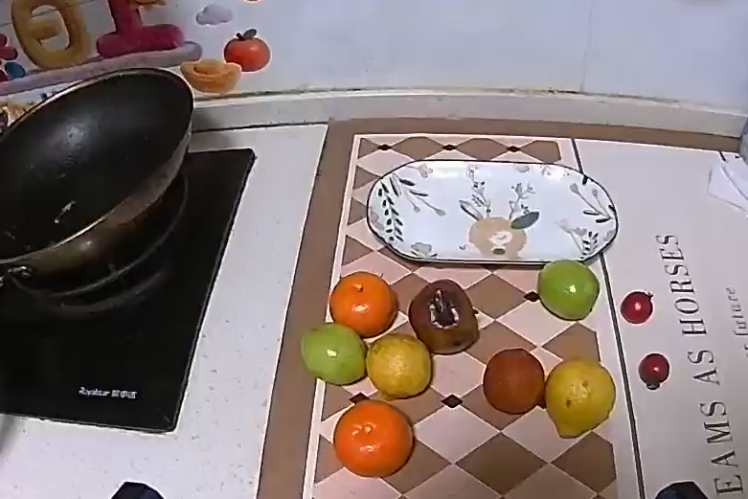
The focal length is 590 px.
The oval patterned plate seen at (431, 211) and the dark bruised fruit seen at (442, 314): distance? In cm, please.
I get 18.6 centimeters.

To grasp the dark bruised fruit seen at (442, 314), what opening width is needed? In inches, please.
Close to 2.2 inches.

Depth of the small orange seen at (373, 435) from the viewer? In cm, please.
46.3 centimeters.

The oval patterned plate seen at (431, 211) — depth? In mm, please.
It's roughly 659 millimeters from the lens.

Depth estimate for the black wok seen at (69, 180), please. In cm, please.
I'd say 63.4 centimeters.

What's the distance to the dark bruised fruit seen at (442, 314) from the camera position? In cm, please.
Looks like 51.4 centimeters.

